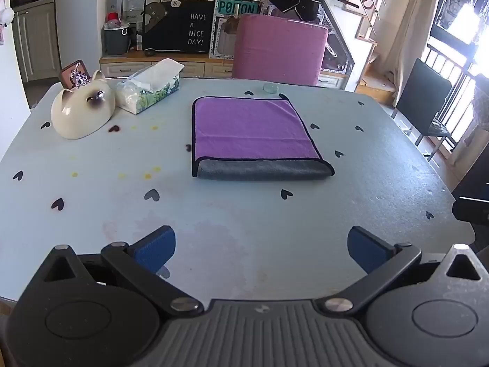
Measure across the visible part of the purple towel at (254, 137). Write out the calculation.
Physical size ≈ 29.9 cm
Edge pixels: (191, 139), (311, 136)
Apparent size = √((311 - 191)² + (139 - 136)²) = 120 px
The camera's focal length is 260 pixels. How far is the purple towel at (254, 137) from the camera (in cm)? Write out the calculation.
Depth = focal length × physical size / apparent size = 260 × 29.9 / 120 = 64.8 cm
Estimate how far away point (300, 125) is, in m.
0.693
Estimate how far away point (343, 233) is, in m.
0.465
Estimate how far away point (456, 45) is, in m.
2.002
